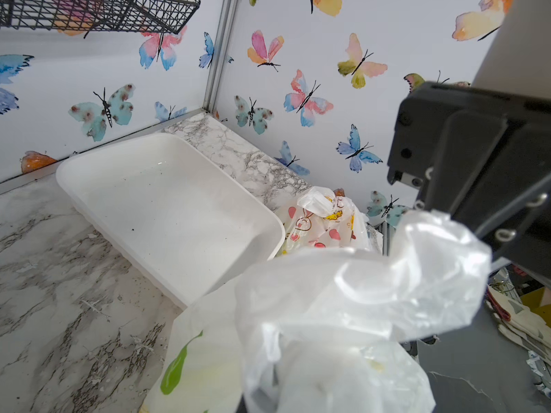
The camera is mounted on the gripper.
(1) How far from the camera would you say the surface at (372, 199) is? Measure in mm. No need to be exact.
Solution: 820
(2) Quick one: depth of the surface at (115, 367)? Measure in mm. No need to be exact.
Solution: 288
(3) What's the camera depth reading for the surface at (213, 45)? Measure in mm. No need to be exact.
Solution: 702
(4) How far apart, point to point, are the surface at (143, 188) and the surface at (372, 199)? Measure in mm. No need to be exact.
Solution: 704
